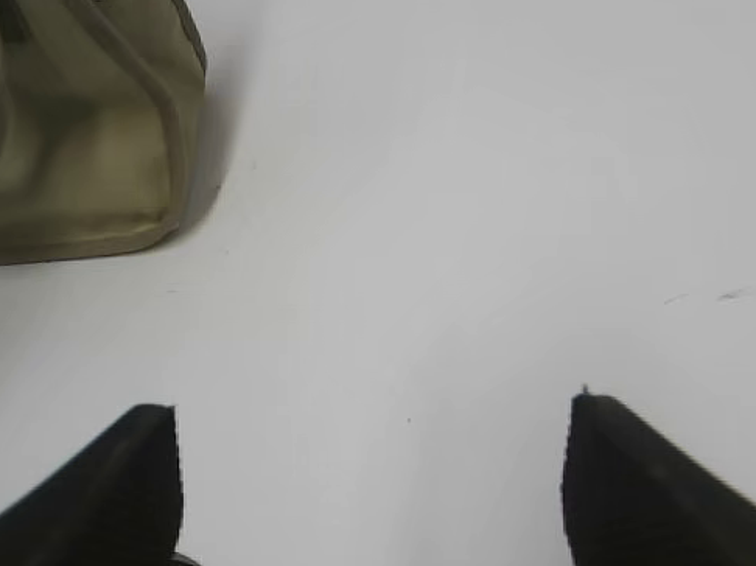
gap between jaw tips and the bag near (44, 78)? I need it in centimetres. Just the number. 33.3
